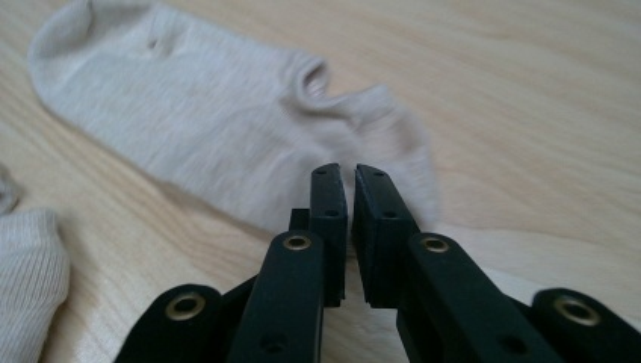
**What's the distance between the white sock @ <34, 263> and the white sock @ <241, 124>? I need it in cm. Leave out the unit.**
7.9

